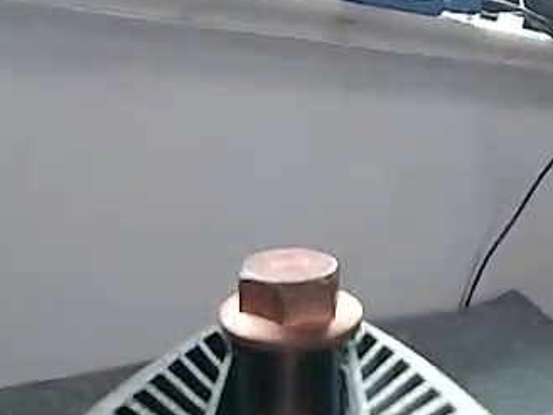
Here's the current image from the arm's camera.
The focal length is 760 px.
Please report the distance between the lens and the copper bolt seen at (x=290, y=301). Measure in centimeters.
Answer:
Looks like 11.2 centimeters.
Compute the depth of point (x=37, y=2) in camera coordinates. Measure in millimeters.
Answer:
Approximately 368 millimeters.
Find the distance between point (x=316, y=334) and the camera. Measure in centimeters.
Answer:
Close to 11.2 centimeters.
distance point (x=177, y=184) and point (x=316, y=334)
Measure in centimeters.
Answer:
40.0 centimeters or so.
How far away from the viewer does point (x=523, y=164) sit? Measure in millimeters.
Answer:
That's 727 millimeters.
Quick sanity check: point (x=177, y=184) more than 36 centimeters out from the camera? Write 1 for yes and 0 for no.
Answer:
1
